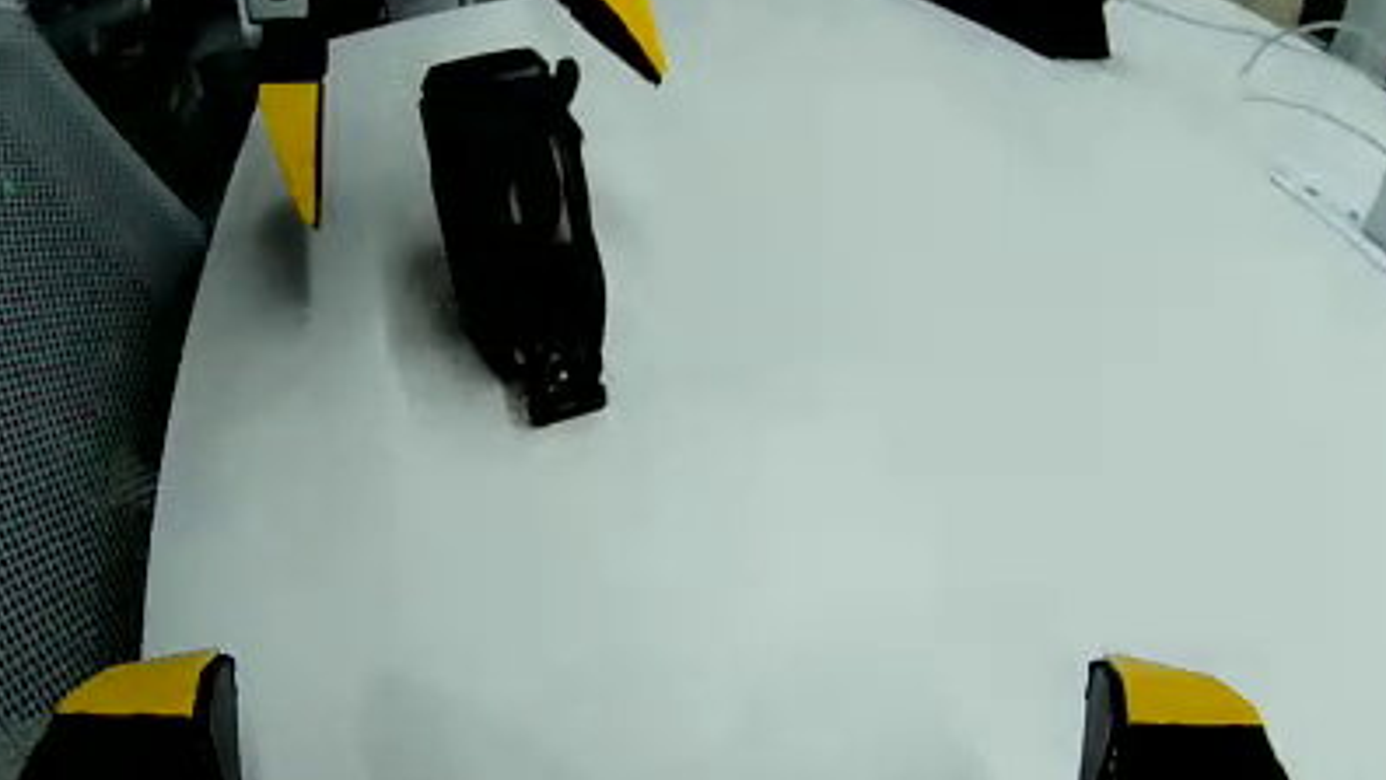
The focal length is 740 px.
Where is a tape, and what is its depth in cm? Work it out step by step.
Position in the image: (509, 229)
Edges: (447, 247), (593, 229)
Size in pixels = sqrt((593 - 447)^2 + (247 - 229)^2) = 147 px
Actual size: about 4.5 cm
Distance from the camera = focal length * actual size / size in pixels = 740 * 4.5 / 147 = 22.7 cm
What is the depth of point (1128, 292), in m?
0.258
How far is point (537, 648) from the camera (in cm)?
16.1
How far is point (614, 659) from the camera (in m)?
0.159
